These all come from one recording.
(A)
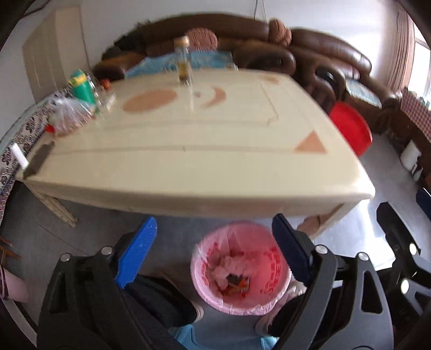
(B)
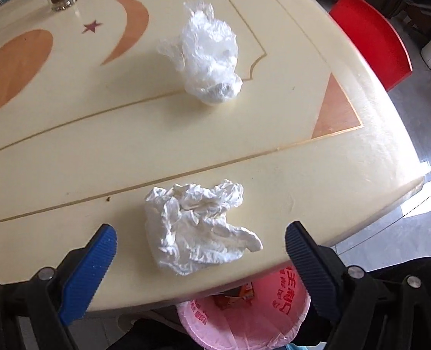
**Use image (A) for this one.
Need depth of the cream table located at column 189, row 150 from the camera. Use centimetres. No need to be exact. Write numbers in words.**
Thirty-four centimetres.

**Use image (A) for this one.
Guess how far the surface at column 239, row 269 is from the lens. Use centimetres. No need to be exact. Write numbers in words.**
Forty-seven centimetres.

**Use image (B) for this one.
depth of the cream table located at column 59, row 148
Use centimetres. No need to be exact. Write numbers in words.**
Twenty-three centimetres.

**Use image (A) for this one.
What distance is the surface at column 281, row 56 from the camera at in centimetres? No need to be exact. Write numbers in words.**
Ninety-four centimetres.

